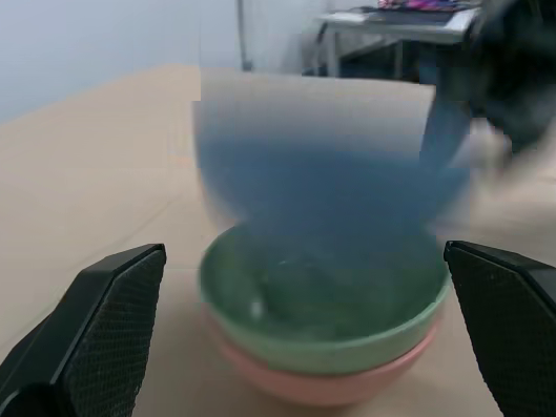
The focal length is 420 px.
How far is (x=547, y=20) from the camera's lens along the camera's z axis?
17.9 centimetres

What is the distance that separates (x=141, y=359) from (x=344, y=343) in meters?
0.096

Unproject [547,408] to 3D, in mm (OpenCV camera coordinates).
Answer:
(43, 32, 66)

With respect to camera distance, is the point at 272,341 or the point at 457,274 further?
the point at 272,341

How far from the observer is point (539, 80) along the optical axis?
19.1 cm

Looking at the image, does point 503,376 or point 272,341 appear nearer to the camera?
point 503,376

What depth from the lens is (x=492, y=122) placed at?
0.208 m

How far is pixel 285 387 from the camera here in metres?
0.178

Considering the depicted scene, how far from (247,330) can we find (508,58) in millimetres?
169

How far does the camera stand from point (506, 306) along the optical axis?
3.06 inches

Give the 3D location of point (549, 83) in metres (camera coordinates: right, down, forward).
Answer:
(0.123, -0.057, 0.190)

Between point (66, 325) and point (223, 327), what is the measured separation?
4.95 inches

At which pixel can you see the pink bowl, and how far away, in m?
[317, 382], 0.171 m

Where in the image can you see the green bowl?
[322, 321]

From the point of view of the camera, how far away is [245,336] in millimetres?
173

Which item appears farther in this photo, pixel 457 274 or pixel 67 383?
pixel 457 274

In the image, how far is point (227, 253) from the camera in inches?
8.87

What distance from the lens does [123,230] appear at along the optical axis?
0.363 meters

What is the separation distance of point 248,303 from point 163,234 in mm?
155
